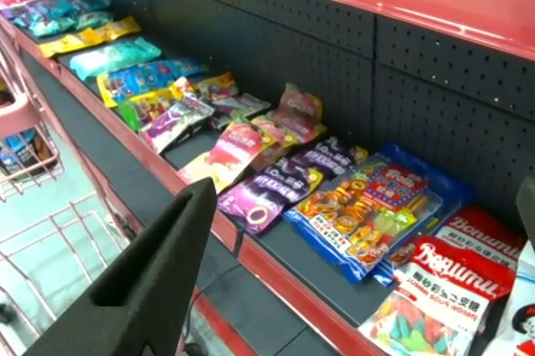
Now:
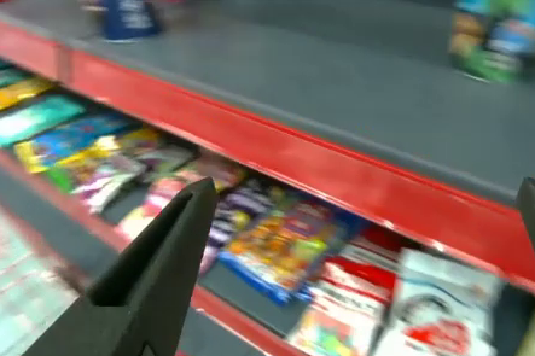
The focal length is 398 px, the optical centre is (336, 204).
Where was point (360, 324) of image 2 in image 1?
[457, 324]
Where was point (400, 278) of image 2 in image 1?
[515, 274]
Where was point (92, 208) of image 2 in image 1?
[158, 149]
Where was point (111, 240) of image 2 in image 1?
[172, 185]
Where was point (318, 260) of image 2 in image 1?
[405, 236]
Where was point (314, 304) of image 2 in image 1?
[399, 290]
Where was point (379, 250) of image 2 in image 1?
[484, 237]
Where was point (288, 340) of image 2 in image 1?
[360, 329]
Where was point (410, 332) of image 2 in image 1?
[529, 348]
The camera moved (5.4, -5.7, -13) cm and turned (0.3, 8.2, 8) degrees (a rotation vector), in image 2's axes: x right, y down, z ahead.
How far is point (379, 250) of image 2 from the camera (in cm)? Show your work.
In image 1: (484, 237)
Lens distortion: small
Without the rotation = (484, 237) rotated by (-0.3, -8.2, -8) degrees = (425, 221)
Shift in x = 425 − 379 = 46 px
Pixels from centre = 425 − 336 = 89 px
Depth = (focal length × move right − pixels from centre × move ahead) / shift = (398 × 5.4 − 89 × (-13)) / 46 = (2149.2 − (-1157)) / 46 = 3306.2 / 46 = 71.9 cm
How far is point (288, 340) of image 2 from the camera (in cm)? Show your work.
In image 1: (360, 329)
Lens distortion: small
Without the rotation = (360, 329) rotated by (-0.3, -8.2, -8) degrees = (320, 331)
Shift in x = 320 − 288 = 32 px
Pixels from centre = 320 − 336 = -16 px
Depth = (focal length × move right − pixels from centre × move ahead) / shift = (398 × 5.4 − (-16) × (-13)) / 32 = (2149.2 − 208) / 32 = 1941.2 / 32 = 60.7 cm
